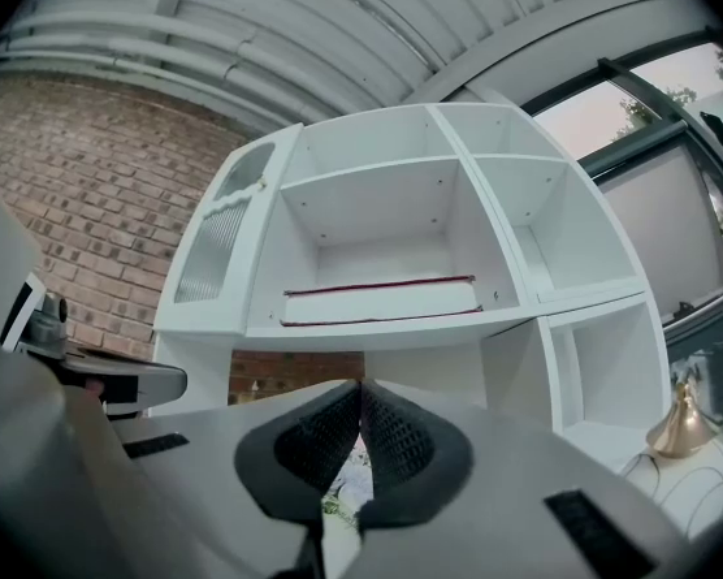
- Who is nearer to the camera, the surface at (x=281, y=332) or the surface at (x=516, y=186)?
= surface at (x=281, y=332)
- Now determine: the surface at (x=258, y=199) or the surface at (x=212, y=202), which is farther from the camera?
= surface at (x=212, y=202)
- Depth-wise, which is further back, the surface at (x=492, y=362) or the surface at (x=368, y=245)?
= surface at (x=368, y=245)
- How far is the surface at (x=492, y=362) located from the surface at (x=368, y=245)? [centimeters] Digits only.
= 44.4
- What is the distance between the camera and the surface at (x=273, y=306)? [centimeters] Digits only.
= 36.2
